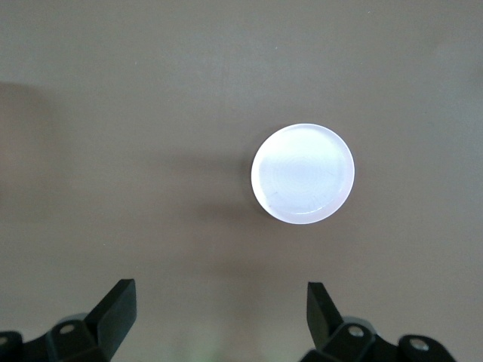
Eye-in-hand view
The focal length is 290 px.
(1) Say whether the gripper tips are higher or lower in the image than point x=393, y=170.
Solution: Lower
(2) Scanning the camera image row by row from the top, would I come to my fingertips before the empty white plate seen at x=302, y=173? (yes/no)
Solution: No
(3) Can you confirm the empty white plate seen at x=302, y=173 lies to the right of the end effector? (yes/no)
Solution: Yes
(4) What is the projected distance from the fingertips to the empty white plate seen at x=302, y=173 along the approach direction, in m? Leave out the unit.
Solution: 0.377
